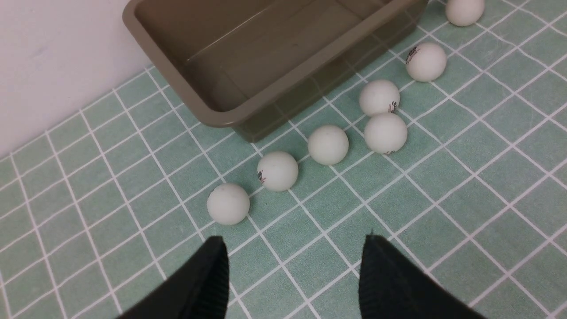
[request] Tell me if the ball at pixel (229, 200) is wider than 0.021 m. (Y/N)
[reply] Y.
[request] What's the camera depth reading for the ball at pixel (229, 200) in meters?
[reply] 0.365
